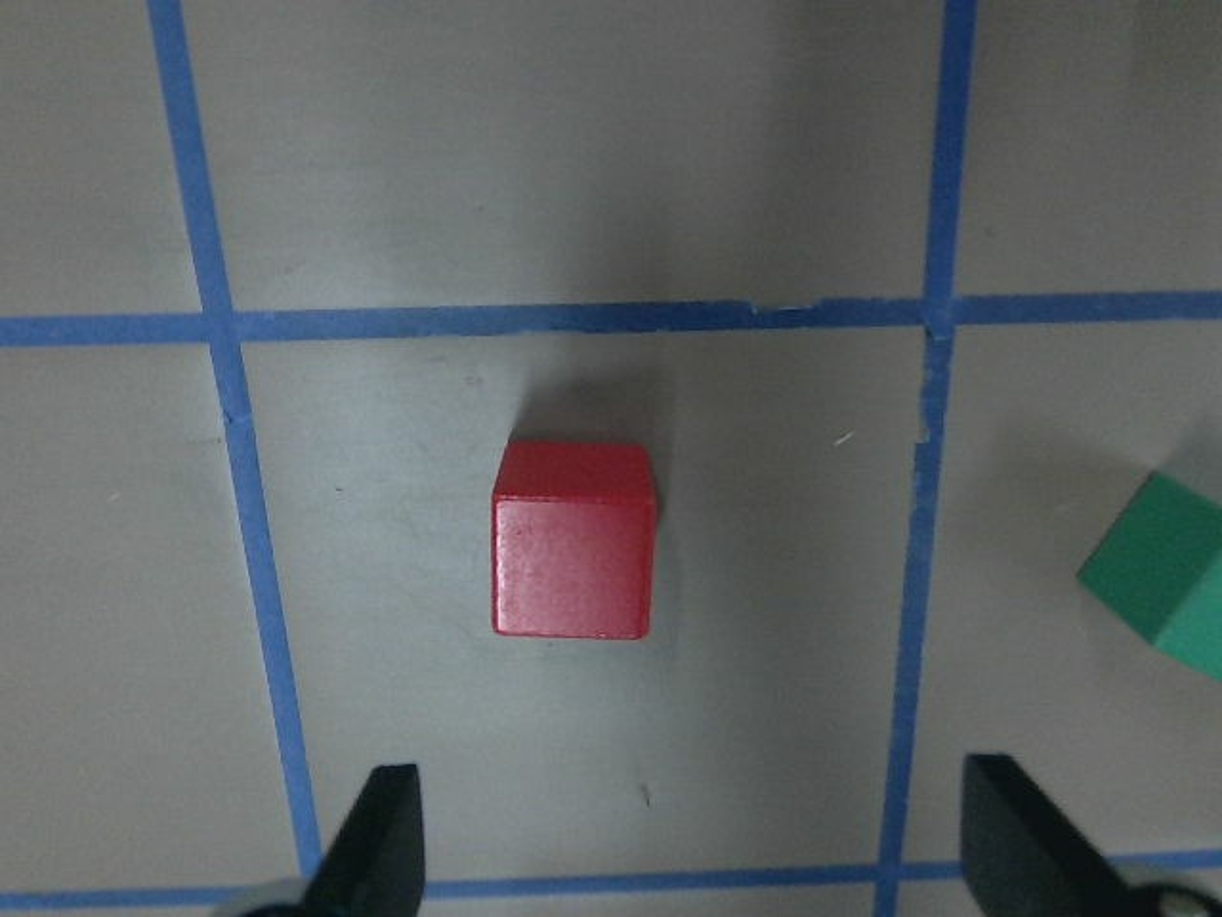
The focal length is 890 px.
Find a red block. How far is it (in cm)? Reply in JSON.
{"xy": [575, 505], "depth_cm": 26.0}
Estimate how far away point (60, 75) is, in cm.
26.3
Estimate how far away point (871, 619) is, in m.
0.333
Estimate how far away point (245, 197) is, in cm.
27.6
